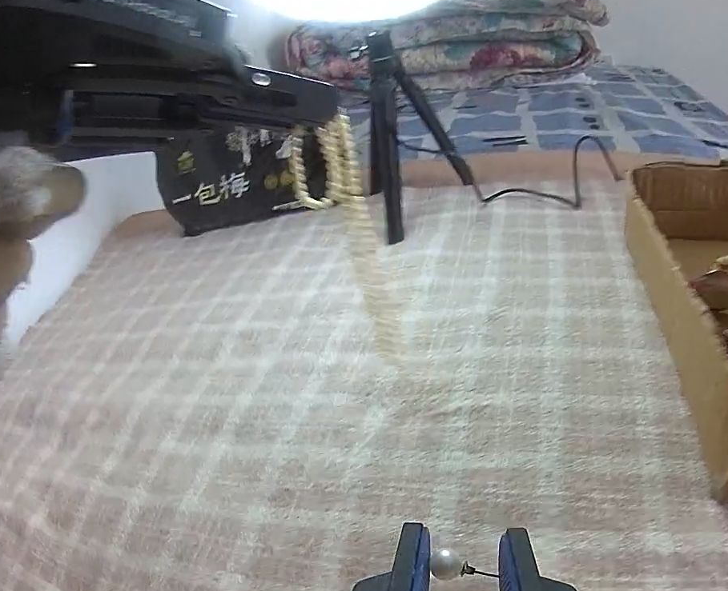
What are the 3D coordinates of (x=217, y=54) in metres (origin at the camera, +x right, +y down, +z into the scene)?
(-0.051, -0.082, 0.146)

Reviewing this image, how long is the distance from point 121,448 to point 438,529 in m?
0.23

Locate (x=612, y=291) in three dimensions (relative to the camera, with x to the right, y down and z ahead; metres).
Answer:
(0.167, -0.008, 0.307)

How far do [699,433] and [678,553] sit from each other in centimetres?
6.7

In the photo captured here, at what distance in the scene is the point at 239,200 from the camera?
0.57 metres

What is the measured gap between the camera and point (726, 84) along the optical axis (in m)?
1.22

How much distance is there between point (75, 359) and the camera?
0.43 m

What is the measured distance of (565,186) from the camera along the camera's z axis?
46.9cm

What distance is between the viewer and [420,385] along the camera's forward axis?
276mm

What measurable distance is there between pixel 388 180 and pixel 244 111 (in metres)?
0.29

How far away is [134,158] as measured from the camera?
2.507ft

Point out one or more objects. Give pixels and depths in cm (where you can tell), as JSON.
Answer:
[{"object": "pink plaid blanket", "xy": [261, 414], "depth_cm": 29.2}, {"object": "single pearl earring", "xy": [447, 564], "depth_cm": 10.6}, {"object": "long pearl necklace", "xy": [337, 174]}]

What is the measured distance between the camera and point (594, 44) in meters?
0.96

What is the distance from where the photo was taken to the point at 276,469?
0.25 meters

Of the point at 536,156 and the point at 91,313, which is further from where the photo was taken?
the point at 536,156

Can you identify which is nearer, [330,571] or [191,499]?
[330,571]

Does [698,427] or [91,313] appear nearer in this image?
[698,427]

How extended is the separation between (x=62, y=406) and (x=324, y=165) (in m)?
0.36
